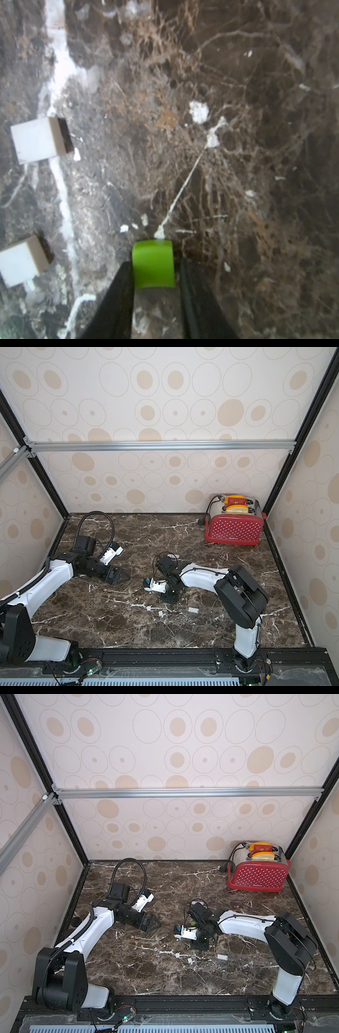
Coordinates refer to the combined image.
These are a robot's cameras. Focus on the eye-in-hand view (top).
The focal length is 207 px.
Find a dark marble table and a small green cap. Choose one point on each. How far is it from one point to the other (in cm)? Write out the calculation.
Dark marble table: at (279, 129), depth ≈ 8.8 cm
Small green cap: at (153, 264), depth ≈ 9.0 cm
Difference in the image plane ≈ 7.7 cm
Depth difference = 9.0 - 8.8 = 0.2 cm
Total distance = √(difference in the image plane² + depth difference²) = √(7.7² + 0.2²) = 7.7 cm
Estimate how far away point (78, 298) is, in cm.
10.3
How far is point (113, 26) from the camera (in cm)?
8.7
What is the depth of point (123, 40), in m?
0.088
